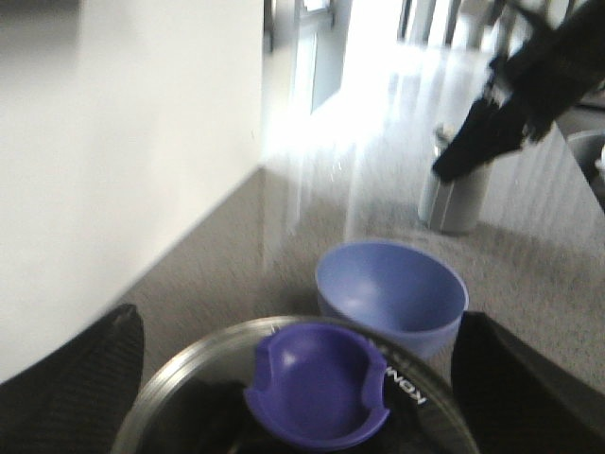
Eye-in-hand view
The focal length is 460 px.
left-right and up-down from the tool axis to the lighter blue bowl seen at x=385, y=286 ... 9.9 cm to the right and 19.7 cm down
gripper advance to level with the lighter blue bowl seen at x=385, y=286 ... 36.7 cm
